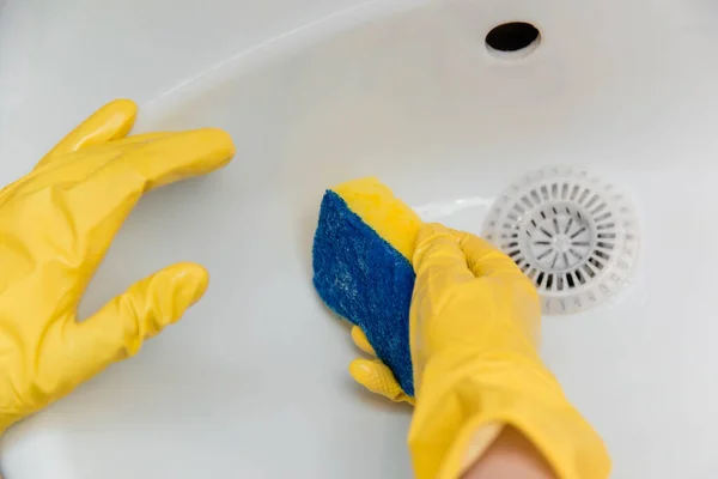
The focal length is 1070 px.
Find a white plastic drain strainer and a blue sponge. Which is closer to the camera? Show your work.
White plastic drain strainer: at (566, 236), depth ≈ 51.7 cm
Blue sponge: at (367, 271), depth ≈ 46.4 cm
Comparison: 46.4 < 51.7
Closer: blue sponge
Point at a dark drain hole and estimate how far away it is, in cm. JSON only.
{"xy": [512, 36], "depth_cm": 48.4}
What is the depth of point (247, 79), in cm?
45.5
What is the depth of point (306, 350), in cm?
49.5
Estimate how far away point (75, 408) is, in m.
0.410
